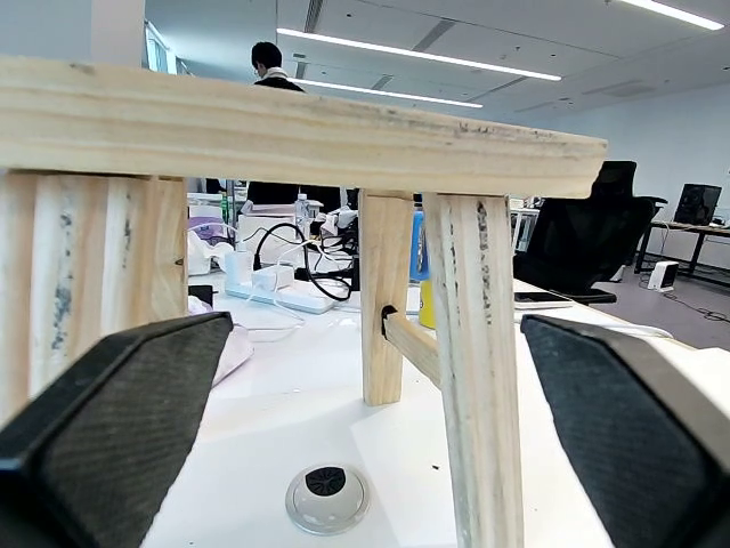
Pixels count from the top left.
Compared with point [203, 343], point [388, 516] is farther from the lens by 0.15 m.
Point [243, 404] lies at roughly 0.33 m from the camera.
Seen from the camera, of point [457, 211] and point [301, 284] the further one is point [301, 284].
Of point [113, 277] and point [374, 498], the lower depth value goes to point [113, 277].
